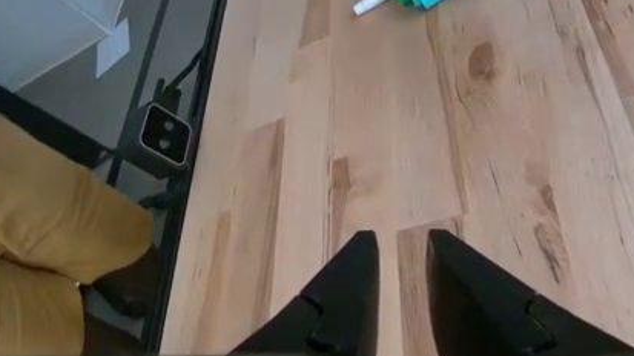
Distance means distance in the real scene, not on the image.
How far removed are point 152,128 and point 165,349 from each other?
168mm

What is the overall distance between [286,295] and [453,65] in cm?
18.3

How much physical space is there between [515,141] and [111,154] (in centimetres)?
238.3

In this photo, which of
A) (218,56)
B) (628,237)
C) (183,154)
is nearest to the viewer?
(628,237)

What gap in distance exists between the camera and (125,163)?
227.3 cm

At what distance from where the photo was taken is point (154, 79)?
251.7 cm

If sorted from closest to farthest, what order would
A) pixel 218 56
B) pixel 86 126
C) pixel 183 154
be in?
pixel 183 154 → pixel 218 56 → pixel 86 126

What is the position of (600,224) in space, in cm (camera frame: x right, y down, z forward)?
(13.3, 2.2, 22.4)

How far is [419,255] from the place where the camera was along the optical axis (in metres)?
0.272

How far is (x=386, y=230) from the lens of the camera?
29.2 centimetres

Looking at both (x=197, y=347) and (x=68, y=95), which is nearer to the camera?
(x=197, y=347)

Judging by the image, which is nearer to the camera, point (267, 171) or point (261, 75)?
point (267, 171)

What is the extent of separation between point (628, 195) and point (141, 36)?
299.0cm

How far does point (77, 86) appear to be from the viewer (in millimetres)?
3042

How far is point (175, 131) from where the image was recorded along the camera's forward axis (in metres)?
0.424

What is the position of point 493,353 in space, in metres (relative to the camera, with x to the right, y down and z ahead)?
(0.024, 0.024, 0.065)

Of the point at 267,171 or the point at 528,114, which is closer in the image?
the point at 528,114

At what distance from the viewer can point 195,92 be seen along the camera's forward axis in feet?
1.572

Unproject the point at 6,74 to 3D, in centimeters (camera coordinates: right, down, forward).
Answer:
(-196.4, -66.2, 329.9)

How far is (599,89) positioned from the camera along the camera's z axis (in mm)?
253

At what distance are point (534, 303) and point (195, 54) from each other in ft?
1.628

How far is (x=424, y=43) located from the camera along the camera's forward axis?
1.128ft

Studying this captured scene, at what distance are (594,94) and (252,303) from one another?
0.780 ft
